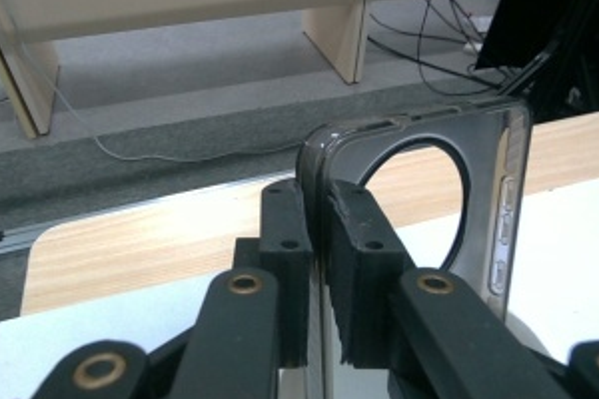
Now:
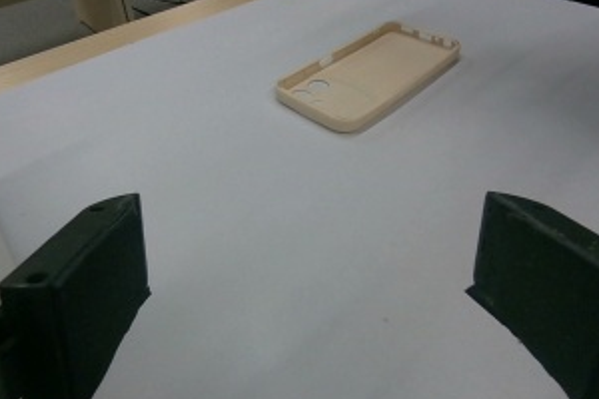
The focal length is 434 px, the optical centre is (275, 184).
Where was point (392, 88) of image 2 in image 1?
out of view
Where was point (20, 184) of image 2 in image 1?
out of view
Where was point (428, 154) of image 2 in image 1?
out of view
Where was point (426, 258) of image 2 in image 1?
out of view
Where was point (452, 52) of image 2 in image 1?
out of view
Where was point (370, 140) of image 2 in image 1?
out of view
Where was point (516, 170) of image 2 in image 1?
out of view
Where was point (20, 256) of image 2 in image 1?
out of view
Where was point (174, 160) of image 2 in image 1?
out of view
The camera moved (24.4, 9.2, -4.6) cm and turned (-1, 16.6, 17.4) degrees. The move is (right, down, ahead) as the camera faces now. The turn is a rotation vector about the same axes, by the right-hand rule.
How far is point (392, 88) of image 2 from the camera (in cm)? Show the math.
Match in image 1: out of view, so can't triangulate
Depth ≈ 35.5 cm
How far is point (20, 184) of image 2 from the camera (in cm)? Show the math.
Match in image 1: out of view, so can't triangulate
Depth ≈ 28.4 cm
